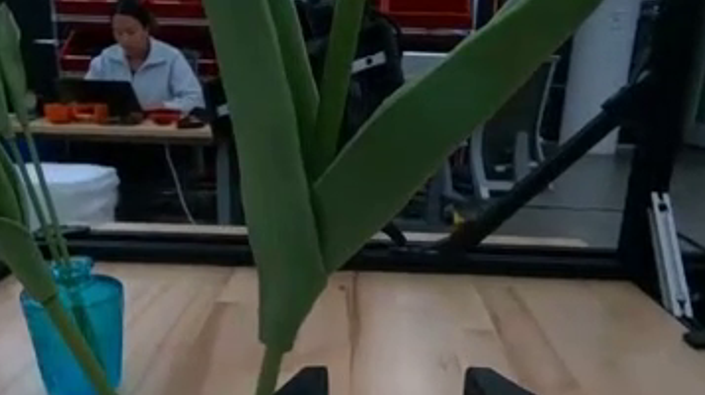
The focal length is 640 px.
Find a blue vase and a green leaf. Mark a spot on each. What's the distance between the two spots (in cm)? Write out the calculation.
Blue vase: at (95, 291), depth ~ 45.9 cm
Green leaf: at (443, 105), depth ~ 10.5 cm
Offset in the image plane ~ 19.9 cm
Depth offset = 45.9 - 10.5 = 35.4 cm
Total distance = sqrt(offset in the image plane**2 + depth offset**2) = sqrt(19.9**2 + 35.4**2) = 40.6 cm
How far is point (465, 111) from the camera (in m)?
0.105
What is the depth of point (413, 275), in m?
0.763
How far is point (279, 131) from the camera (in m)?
0.110
